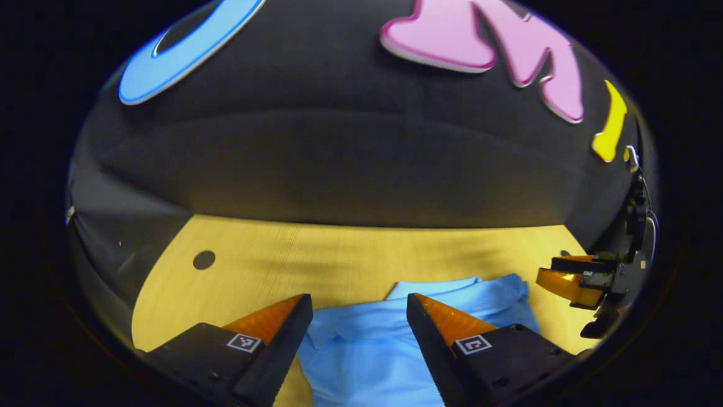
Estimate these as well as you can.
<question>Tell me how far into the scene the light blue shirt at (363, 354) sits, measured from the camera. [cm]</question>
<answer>17.9 centimeters</answer>
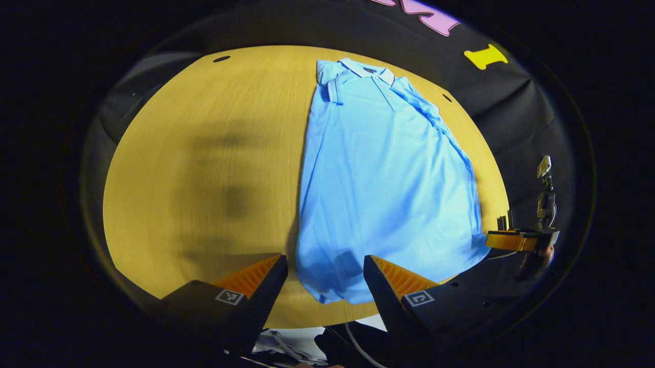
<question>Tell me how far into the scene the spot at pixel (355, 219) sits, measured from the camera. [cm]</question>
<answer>17.0 centimeters</answer>
